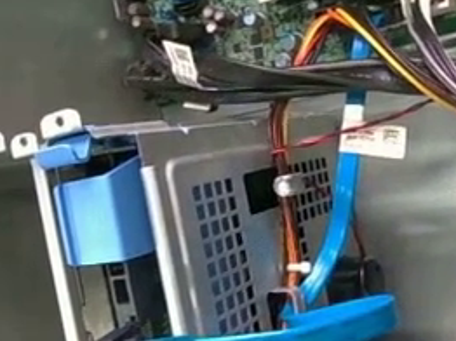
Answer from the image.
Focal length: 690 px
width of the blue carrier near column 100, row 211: 3 cm
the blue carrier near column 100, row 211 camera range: 21 cm
